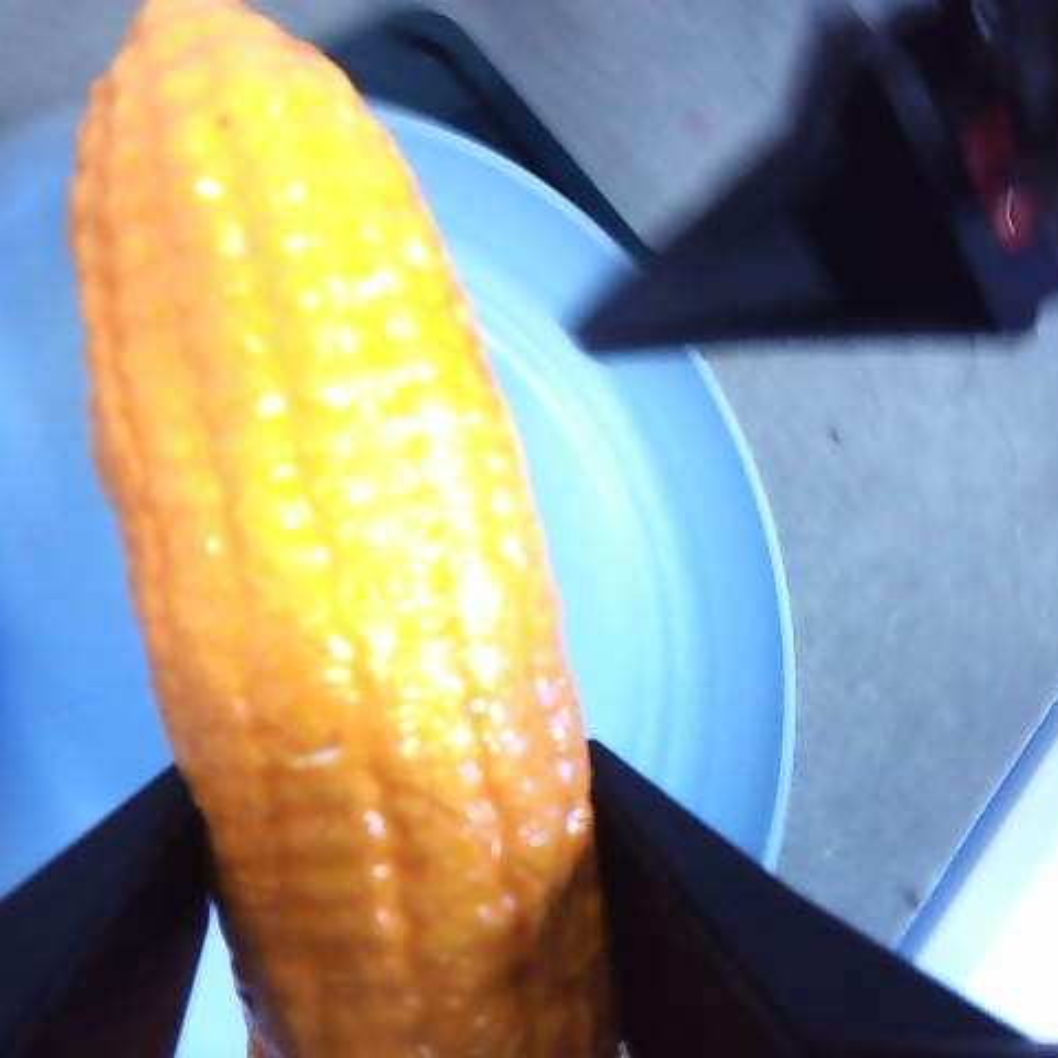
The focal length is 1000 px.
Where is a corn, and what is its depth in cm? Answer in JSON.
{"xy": [333, 552], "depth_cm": 9.0}
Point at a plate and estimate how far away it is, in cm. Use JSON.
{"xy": [651, 640], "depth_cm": 32.0}
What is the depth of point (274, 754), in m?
0.091
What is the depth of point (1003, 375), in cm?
41.2
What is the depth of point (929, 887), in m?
0.339
